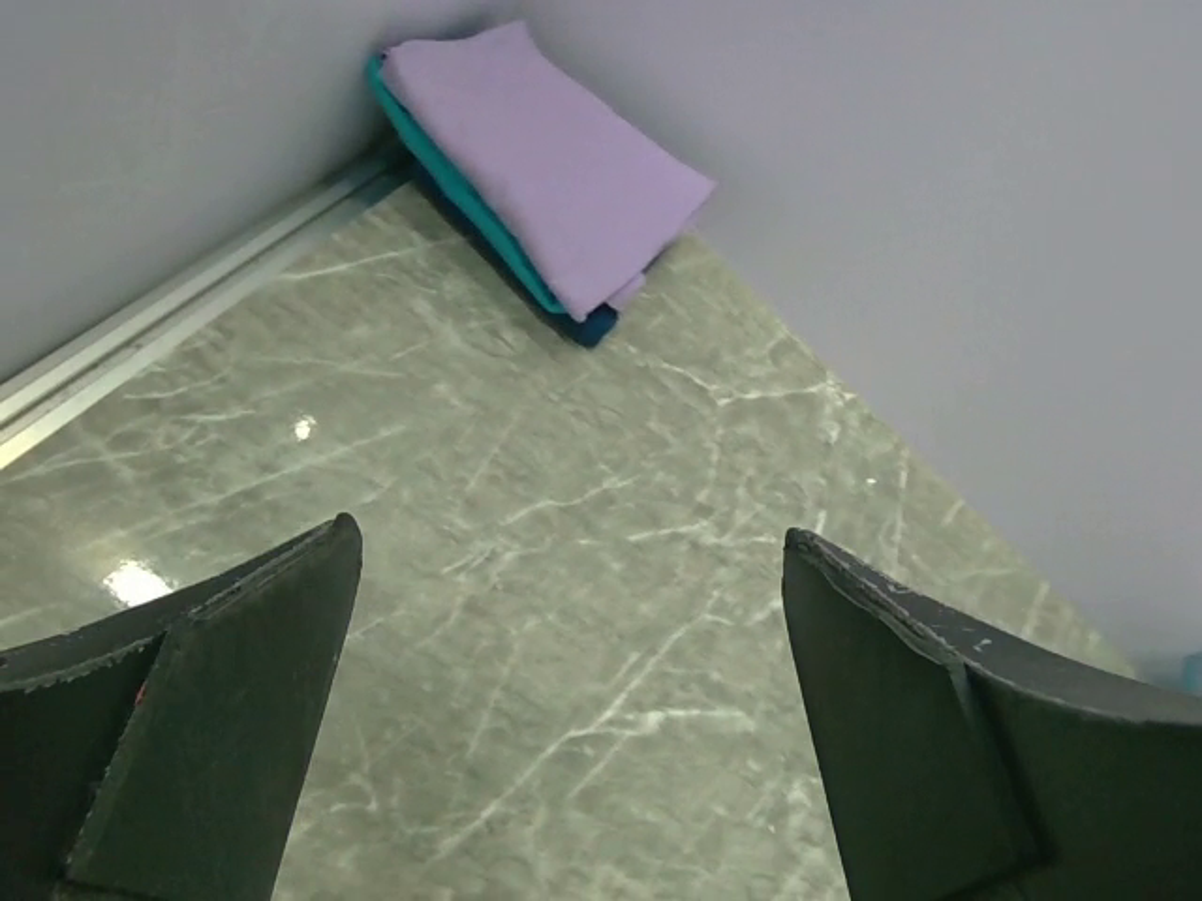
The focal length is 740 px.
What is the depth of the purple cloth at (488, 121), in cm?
53.3
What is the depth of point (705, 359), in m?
0.682
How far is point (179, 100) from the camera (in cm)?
36.8
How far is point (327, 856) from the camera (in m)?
0.378
